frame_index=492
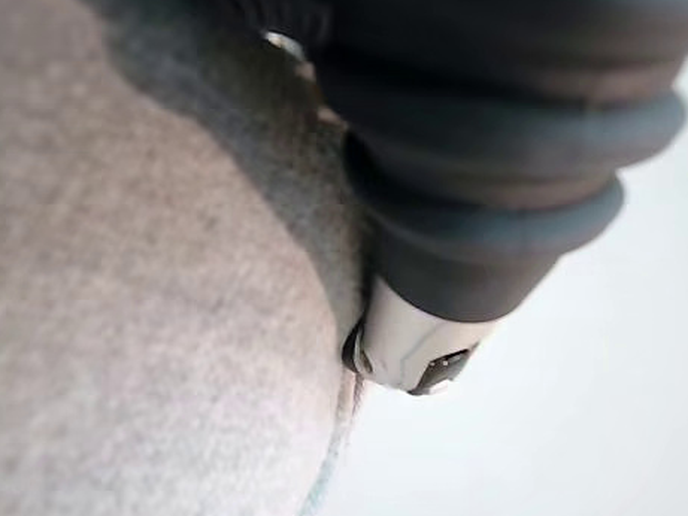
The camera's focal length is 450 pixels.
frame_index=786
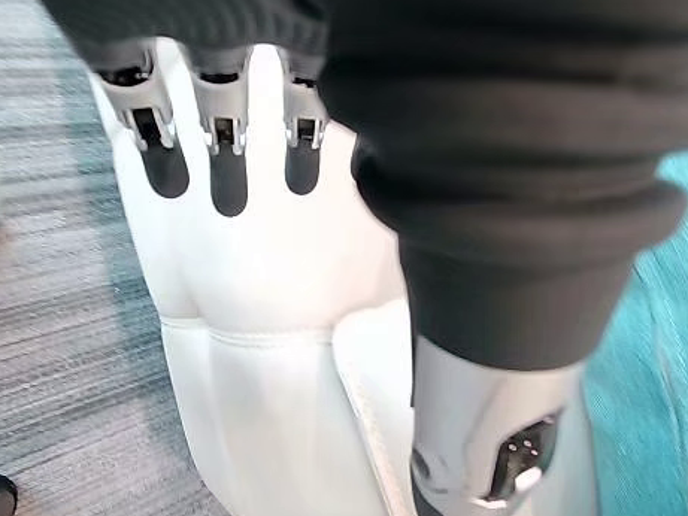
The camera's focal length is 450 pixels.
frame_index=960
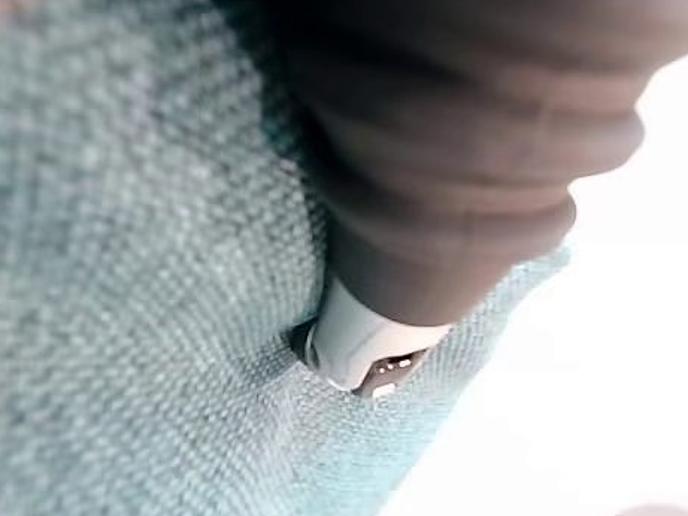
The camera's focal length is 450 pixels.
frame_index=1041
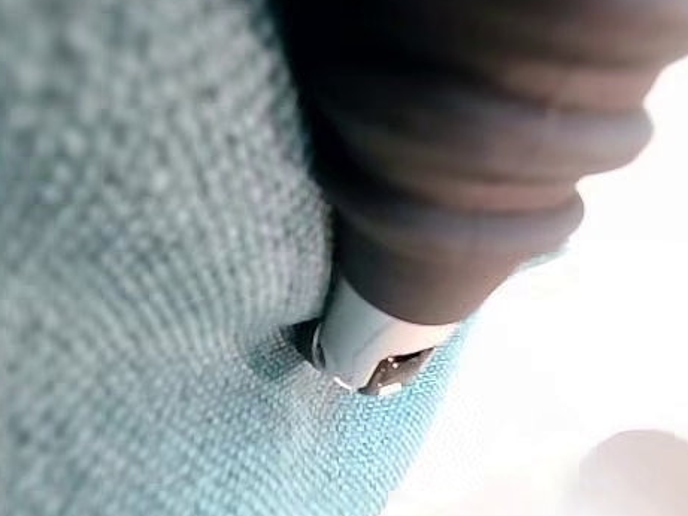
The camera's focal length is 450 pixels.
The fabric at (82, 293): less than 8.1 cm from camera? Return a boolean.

True

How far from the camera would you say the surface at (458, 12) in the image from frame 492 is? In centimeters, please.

5.6 cm.

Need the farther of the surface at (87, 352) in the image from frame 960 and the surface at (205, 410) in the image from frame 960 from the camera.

The surface at (205, 410) in the image from frame 960.

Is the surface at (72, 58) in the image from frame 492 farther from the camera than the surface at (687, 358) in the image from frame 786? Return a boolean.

False

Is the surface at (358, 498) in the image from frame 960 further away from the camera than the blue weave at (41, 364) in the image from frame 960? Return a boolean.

True

